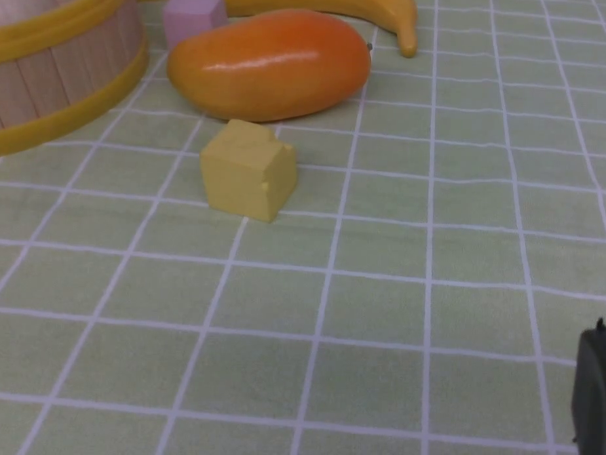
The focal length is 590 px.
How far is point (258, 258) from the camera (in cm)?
29.6
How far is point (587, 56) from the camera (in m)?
0.464
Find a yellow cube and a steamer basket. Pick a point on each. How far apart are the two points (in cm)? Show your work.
Yellow cube: at (249, 170), depth ≈ 29.0 cm
Steamer basket: at (36, 31), depth ≈ 31.3 cm
Gap in the image plane ≈ 13.9 cm
Depth gap = 31.3 − 29.0 = 2.3 cm
Total distance = √(gap in the image plane² + depth gap²) = √(13.9² + 2.3²) = 14.1 cm
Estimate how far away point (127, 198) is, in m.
0.321
